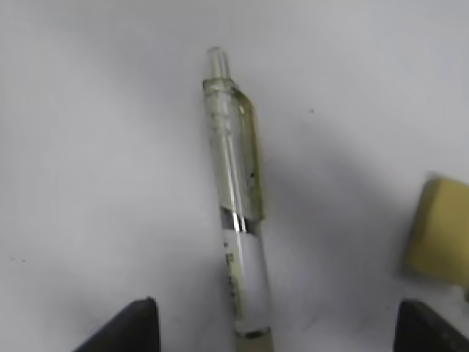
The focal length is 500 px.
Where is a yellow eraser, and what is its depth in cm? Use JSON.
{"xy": [455, 217], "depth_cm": 16.8}
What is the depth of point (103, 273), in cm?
17.0
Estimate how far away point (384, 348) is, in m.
0.18
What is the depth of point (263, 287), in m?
0.17
